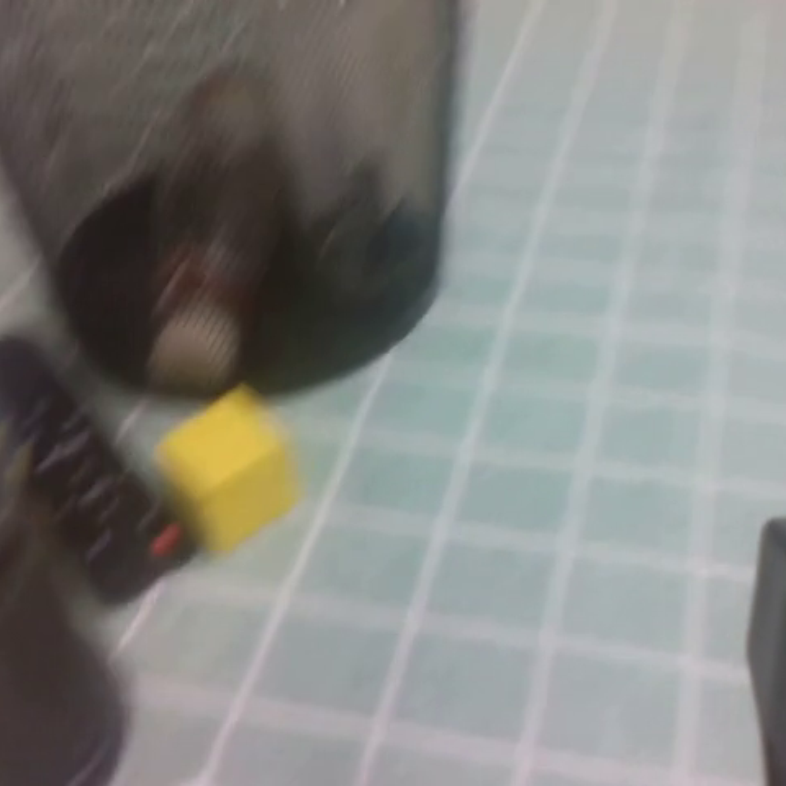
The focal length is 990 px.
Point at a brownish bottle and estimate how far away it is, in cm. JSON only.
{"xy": [205, 289], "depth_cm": 38.5}
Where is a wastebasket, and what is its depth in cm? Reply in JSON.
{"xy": [274, 179], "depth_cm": 35.5}
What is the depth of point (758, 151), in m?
0.557
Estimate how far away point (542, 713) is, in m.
0.332
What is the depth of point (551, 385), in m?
0.439
